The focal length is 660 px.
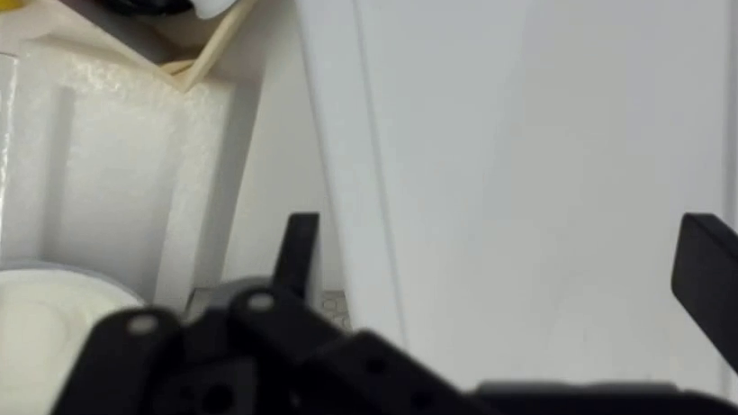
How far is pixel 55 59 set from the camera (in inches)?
14.00

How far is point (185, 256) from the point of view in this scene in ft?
1.320

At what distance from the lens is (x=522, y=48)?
27.2 centimetres

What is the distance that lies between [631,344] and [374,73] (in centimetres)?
17.8

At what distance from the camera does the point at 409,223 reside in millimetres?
298

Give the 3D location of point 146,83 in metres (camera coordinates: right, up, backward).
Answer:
(-0.123, 0.069, -0.363)

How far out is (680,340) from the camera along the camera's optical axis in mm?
319

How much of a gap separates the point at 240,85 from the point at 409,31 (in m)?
0.144

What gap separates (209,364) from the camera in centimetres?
11.3

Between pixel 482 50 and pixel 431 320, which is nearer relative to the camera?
pixel 482 50

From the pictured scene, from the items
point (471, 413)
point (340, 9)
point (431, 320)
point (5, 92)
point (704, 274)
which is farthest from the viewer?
point (5, 92)

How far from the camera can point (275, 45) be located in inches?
14.92

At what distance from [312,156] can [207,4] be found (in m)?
0.126

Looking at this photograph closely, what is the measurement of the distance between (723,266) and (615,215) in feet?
0.546

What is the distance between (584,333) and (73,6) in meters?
0.291

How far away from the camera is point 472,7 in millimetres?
266

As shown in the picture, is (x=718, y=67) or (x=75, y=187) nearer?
(x=718, y=67)

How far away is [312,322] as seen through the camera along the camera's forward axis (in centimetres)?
11.1

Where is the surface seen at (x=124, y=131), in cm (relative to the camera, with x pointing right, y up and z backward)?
(-13.9, 4.3, -37.4)

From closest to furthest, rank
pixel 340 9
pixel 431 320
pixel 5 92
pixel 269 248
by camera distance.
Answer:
1. pixel 340 9
2. pixel 431 320
3. pixel 5 92
4. pixel 269 248

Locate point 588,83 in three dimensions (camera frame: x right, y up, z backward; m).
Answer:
(0.093, 0.053, -0.278)

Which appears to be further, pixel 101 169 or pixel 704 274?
pixel 101 169

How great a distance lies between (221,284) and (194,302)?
0.071 ft
